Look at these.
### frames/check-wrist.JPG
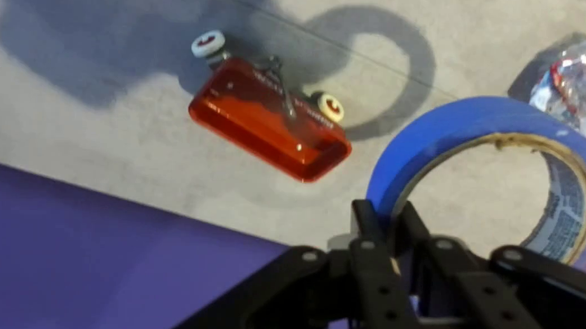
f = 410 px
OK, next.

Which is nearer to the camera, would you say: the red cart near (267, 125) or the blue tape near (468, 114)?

blue tape

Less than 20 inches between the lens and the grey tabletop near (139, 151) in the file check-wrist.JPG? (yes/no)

yes

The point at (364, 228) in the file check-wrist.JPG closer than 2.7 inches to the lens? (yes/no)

no

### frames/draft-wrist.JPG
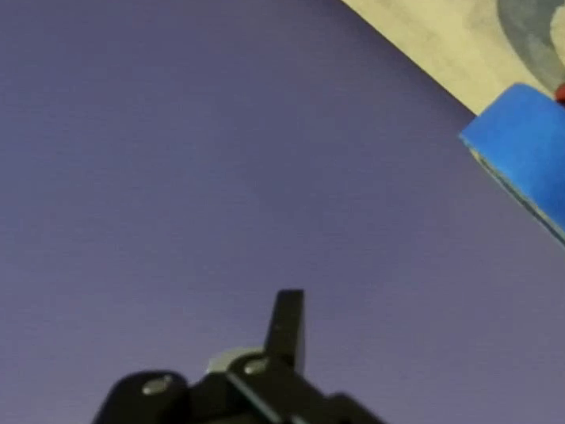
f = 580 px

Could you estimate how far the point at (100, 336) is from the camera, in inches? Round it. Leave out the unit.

15

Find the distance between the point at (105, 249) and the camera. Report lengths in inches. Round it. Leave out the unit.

14

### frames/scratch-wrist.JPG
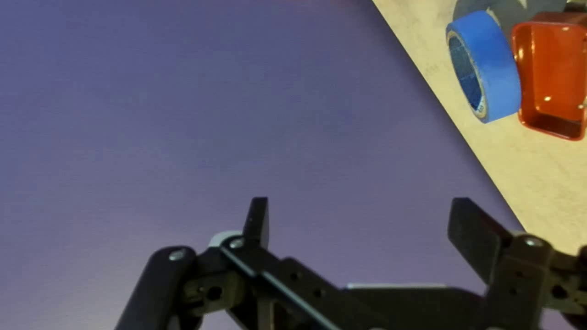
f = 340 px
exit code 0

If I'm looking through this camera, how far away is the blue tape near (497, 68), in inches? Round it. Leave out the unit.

10

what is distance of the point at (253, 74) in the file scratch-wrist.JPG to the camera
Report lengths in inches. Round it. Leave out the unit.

16

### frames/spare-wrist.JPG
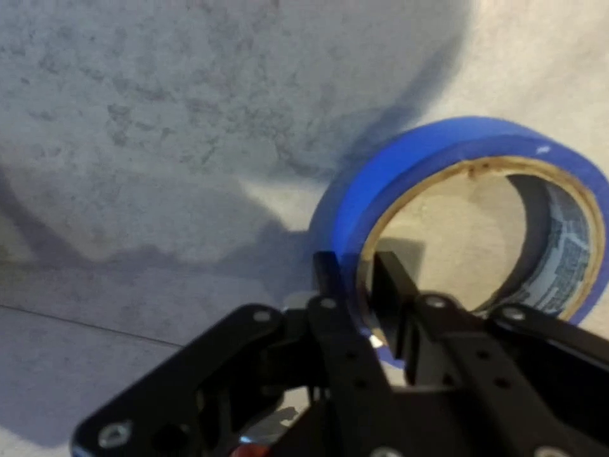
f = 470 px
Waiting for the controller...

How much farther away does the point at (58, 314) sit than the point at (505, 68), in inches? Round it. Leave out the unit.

1

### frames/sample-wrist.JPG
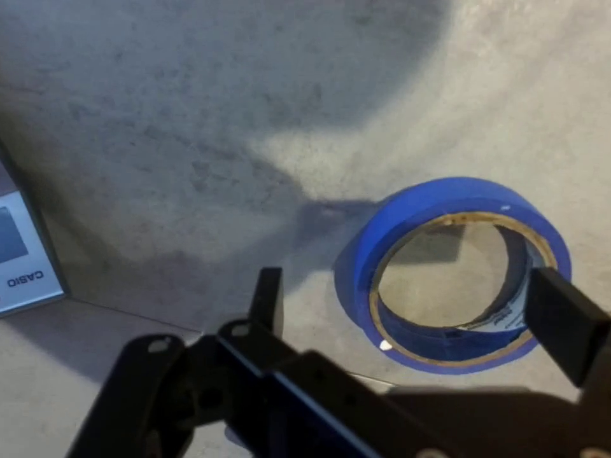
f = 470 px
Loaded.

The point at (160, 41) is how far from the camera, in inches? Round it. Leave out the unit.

7

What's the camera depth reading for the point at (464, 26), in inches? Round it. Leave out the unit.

7

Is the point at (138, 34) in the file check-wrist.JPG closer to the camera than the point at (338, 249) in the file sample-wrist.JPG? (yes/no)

no

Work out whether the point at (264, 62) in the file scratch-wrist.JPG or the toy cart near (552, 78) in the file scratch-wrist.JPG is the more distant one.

point at (264, 62) in the file scratch-wrist.JPG

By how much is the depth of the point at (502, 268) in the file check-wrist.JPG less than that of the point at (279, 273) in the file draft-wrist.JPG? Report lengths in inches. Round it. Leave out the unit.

10

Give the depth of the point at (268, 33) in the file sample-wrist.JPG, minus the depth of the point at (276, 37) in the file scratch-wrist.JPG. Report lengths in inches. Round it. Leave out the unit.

-9

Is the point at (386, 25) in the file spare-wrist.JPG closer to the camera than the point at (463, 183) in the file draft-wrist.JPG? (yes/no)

yes

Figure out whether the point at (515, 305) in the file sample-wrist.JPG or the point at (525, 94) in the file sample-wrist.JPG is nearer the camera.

point at (525, 94) in the file sample-wrist.JPG

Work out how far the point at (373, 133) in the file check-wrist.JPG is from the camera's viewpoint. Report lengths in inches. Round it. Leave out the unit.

12

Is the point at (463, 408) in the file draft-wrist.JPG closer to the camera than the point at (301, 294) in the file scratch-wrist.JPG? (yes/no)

no

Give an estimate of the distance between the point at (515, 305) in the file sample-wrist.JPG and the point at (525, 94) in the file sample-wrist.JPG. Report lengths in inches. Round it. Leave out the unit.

4

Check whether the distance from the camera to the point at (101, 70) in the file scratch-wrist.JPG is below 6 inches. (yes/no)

no

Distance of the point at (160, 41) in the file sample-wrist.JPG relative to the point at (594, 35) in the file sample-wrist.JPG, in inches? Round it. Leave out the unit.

7

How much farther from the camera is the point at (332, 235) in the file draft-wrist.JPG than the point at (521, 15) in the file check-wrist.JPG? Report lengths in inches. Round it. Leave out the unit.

5

